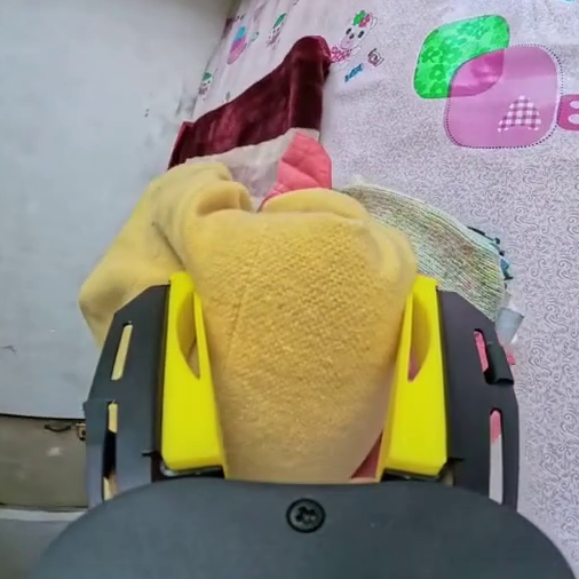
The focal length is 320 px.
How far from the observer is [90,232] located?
1.634 metres

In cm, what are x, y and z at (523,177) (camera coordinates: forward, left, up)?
(29.0, -26.6, 12.2)

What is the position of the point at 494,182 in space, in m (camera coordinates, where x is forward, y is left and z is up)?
(0.321, -0.245, 0.124)

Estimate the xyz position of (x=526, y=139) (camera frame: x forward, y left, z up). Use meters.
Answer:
(0.285, -0.277, 0.171)

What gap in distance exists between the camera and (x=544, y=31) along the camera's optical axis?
24.5 cm

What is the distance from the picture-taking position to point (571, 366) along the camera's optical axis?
231 mm

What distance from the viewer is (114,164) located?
158.7 cm

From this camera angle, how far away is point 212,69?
1.610m

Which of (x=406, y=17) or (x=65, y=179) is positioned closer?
(x=406, y=17)

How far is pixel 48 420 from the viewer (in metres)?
1.840

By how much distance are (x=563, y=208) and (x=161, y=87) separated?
6.580 ft

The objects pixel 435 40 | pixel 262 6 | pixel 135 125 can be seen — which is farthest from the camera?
pixel 135 125

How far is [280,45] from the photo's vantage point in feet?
2.992

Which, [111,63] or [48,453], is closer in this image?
[111,63]

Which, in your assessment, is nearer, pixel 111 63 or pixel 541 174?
pixel 541 174

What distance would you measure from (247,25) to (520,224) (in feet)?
5.351

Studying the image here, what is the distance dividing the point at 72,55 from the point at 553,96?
2.151 metres

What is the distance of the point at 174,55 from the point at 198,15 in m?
0.327

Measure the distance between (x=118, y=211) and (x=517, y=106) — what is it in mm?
1894

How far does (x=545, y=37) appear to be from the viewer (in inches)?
9.68

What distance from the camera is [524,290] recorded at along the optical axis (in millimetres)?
283

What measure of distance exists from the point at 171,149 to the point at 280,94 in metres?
1.171

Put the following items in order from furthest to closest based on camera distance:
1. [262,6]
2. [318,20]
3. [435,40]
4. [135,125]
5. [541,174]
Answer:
[135,125] → [262,6] → [318,20] → [435,40] → [541,174]
